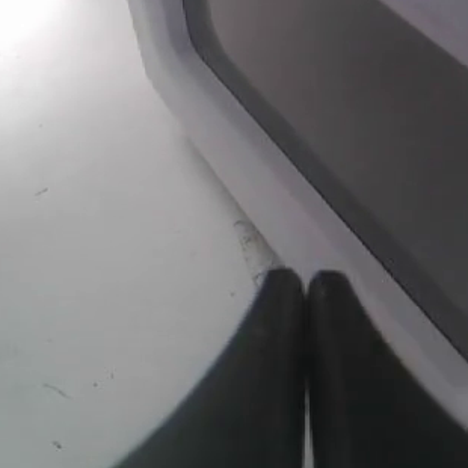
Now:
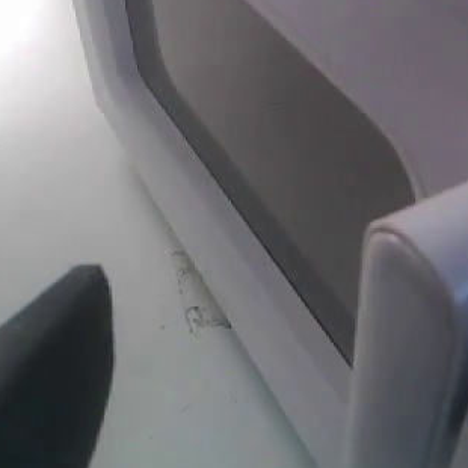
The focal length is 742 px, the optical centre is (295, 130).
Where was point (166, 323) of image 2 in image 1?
[236, 292]
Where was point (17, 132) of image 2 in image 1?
[68, 110]
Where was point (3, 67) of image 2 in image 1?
[47, 46]
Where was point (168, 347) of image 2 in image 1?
[240, 315]
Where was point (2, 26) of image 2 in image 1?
[40, 6]
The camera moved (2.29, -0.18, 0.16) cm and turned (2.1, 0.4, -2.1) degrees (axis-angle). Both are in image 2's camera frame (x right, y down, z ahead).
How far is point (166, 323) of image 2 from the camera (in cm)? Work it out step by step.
Same point in image 1: (236, 292)
Lens distortion: small
Corrected for the turn = (236, 292) rotated by (-2.1, -0.4, 2.1) degrees = (224, 318)
Parallax in x = 224 - 166 = 58 px
Pixels from centre = 224 - 295 = -71 px
Depth = (focal length · move right - pixels from centre · move ahead) / parallax = (742 · 2.29 - (-71) · 0.16) / 58 = (1699.18 - (-11.36)) / 58 = 1710.54 / 58 = 29.5 cm
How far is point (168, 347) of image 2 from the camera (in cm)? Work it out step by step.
Same point in image 1: (240, 315)
Lens distortion: small
Corrected for the turn = (240, 315) rotated by (-2.1, -0.4, 2.1) degrees = (227, 342)
Parallax in x = 227 - 168 = 59 px
Pixels from centre = 227 - 295 = -68 px
Depth = (focal length · move right - pixels from centre · move ahead) / parallax = (742 · 2.29 - (-68) · 0.16) / 59 = (1699.18 - (-10.88)) / 59 = 1710.06 / 59 = 29.0 cm
